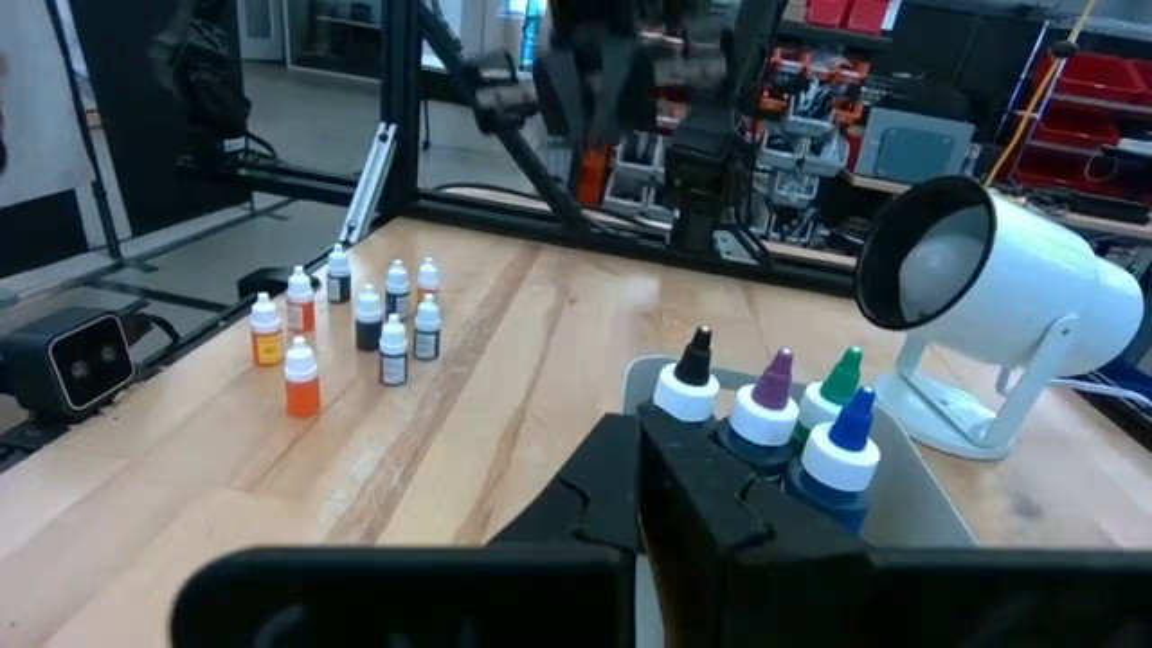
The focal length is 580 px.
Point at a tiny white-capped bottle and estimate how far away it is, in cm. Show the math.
Pixel: (425, 339)
Edge pixels: (425, 360), (429, 296)
Size in pixels = sqrt((429 - 425)^2 + (360 - 296)^2) = 64 px
True size ≈ 4.8 cm
Depth = focal length * true size / size in pixels = 580 * 4.8 / 64 = 43.5 cm
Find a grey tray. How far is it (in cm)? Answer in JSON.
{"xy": [913, 519], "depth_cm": 25.6}
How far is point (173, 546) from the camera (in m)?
0.26
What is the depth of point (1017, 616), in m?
0.04
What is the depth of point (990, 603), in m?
0.04
